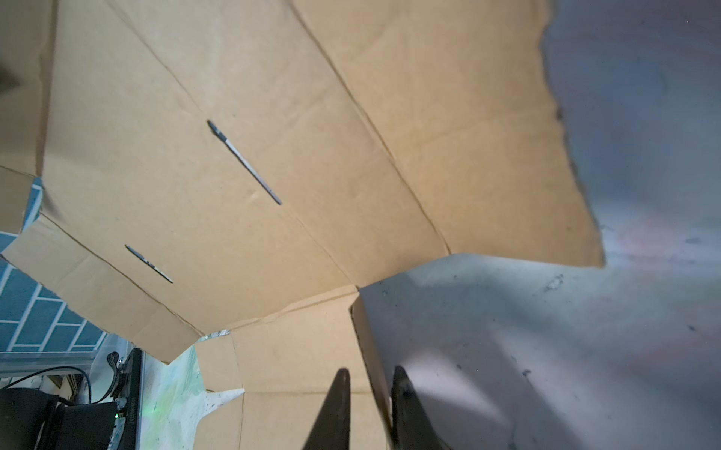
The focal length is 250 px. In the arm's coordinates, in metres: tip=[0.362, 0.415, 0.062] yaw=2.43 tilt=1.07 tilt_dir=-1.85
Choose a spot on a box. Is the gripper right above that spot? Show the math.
Box: pixel (386, 107)
Spot straight below the gripper: (421, 377)
Offset right in the picture ≈ 0.041 m (measured in the arm's xy plane; from this camera angle, the point appears left of the landing spot)
Offset up in the picture ≈ 0.062 m
Picture right, in the arm's axes = (cos(yaw), sin(yaw)) = (cos(2.43), sin(2.43)) = (-0.757, 0.653)
Picture up, in the arm's axes = (-sin(yaw), cos(yaw)) = (-0.653, -0.757)
Move = offset right * picture right + offset up * picture up = 0.041 * (-0.757, 0.653) + 0.062 * (-0.653, -0.757) = (-0.072, -0.020) m
Goal = tip + move = (0.362, 0.415) + (-0.072, -0.020) = (0.290, 0.395) m
Length of the move = sqrt((-0.072)^2 + (-0.020)^2) = 0.075 m
Lined up (within 0.02 m)? 0.075 >= 0.02, so no
